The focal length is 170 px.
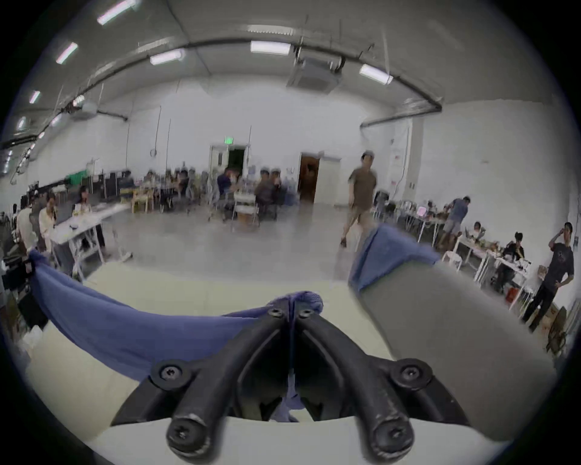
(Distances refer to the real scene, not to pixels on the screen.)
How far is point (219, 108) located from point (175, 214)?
4.615 metres

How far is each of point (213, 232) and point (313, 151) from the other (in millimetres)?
5156

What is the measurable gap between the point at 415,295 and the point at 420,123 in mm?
8367

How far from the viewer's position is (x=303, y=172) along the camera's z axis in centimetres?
664.1

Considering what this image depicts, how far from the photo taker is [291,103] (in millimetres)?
5562

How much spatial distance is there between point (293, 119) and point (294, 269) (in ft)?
19.797

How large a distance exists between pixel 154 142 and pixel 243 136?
13.183ft

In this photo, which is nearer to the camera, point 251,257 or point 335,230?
point 251,257

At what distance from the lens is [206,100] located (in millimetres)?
5000

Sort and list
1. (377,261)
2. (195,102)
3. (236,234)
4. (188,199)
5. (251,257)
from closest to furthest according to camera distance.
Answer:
(377,261) < (251,257) < (236,234) < (188,199) < (195,102)

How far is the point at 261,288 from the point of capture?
104.1cm

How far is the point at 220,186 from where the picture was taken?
3.426 m

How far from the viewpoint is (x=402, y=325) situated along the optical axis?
1.905 feet

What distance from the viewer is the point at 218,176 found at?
3.423 meters

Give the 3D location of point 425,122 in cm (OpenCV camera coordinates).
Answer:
(583.5, -479.2, 489.7)

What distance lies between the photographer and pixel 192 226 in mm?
3296

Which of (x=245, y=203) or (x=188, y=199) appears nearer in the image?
(x=245, y=203)

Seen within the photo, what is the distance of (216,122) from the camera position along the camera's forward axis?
544.0 centimetres

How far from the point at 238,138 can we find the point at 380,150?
6.101m

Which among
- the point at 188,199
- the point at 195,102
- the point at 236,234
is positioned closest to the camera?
the point at 236,234

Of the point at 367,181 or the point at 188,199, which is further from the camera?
the point at 188,199

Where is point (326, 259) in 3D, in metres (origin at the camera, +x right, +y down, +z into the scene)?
(0.605, 0.446, 2.790)

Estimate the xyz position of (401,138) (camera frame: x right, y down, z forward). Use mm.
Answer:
(4867, -4107, 5779)
